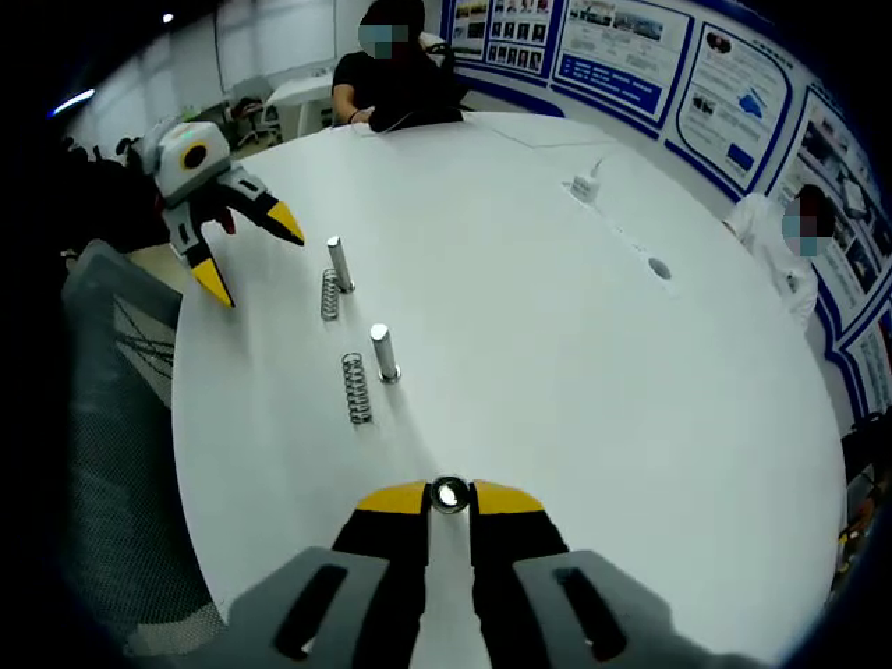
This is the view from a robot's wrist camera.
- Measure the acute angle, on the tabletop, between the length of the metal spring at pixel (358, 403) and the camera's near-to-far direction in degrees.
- Roughly 20 degrees.
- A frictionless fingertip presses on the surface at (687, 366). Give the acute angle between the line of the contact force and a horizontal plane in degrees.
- Roughly 90 degrees.
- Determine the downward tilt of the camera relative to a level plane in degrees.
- Roughly 56 degrees.
